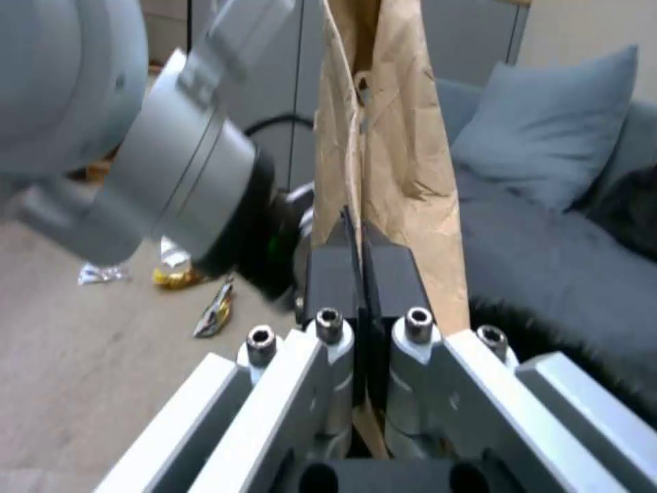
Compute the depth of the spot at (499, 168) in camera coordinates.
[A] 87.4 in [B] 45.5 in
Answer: B
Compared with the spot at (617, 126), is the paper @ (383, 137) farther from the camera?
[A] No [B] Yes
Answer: A
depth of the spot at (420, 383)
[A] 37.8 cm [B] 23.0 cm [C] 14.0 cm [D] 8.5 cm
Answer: D
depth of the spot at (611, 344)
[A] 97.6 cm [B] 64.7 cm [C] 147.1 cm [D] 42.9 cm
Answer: D
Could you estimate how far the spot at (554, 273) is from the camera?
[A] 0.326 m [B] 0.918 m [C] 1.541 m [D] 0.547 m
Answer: D
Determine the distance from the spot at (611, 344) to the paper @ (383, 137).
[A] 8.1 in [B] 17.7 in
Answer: B
